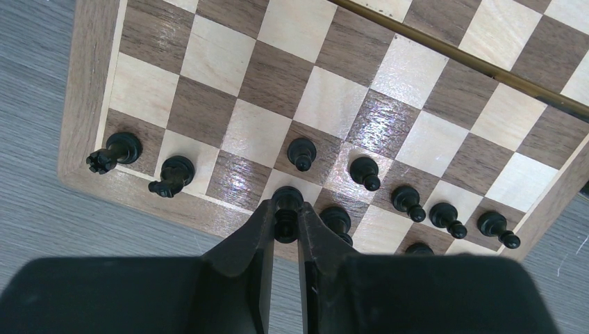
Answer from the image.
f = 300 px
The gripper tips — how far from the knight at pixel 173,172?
5.9 cm
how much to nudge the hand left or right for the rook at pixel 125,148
left: 8.2 cm
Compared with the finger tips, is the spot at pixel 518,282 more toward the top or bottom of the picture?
bottom
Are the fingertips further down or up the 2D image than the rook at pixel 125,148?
down
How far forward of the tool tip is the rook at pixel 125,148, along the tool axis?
2.6 cm
